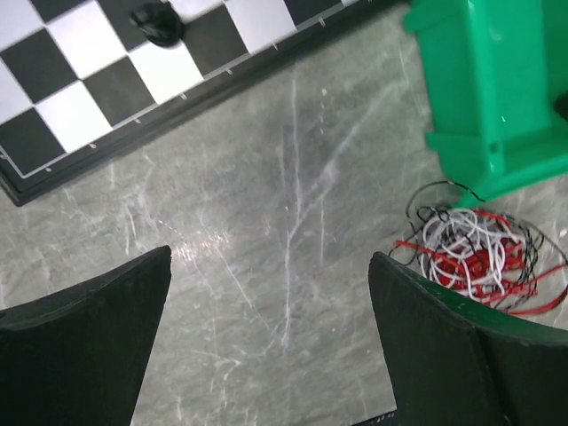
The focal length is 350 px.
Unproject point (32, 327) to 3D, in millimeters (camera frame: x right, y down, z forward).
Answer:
(-49, 22, 68)

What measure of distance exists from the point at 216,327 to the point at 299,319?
0.246ft

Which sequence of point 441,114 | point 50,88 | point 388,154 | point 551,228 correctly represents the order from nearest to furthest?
point 50,88 < point 441,114 < point 388,154 < point 551,228

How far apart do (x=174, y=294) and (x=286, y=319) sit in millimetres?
101

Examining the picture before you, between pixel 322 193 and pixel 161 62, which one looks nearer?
pixel 161 62

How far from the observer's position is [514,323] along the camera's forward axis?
7.4 cm

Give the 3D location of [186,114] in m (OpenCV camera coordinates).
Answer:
(-0.071, -0.074, 0.257)

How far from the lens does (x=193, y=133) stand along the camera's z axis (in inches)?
10.33

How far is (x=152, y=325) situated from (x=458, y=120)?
8.97 inches

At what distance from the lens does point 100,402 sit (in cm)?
9.3

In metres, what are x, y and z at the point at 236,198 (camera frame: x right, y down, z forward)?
(-0.037, -0.014, 0.280)

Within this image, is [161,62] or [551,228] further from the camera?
[551,228]

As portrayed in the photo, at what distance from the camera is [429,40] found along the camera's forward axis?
0.784ft

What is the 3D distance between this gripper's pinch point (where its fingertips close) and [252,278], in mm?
156

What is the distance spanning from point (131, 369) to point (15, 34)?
0.23 meters

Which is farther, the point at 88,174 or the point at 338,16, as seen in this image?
the point at 88,174

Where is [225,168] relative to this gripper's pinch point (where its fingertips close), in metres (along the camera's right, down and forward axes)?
(-0.039, -0.054, 0.123)

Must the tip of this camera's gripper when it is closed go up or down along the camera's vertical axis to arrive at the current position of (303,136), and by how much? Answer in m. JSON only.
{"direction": "up", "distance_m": 0.080}

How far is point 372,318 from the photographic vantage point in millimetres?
325

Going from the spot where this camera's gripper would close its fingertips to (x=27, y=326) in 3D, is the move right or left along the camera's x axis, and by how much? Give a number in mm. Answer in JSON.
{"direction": "left", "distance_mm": 44}

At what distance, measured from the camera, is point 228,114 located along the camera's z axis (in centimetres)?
26.2

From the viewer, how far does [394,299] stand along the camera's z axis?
11.3cm

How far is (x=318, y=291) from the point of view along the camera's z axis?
0.31m

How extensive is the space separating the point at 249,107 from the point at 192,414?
287 mm

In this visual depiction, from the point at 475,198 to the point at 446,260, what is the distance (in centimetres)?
5.7

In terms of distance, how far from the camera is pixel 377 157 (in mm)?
284

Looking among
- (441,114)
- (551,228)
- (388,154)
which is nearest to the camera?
(441,114)
